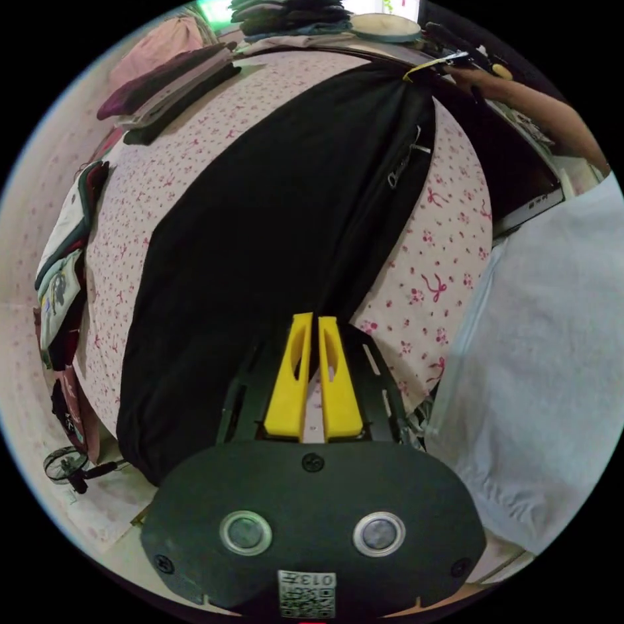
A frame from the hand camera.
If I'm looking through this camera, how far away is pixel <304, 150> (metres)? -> Roughly 0.207 metres.
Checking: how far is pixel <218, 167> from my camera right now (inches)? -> Roughly 8.5 inches.
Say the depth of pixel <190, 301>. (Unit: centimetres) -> Roughly 22.3 centimetres.
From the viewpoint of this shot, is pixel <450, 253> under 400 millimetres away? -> Yes.
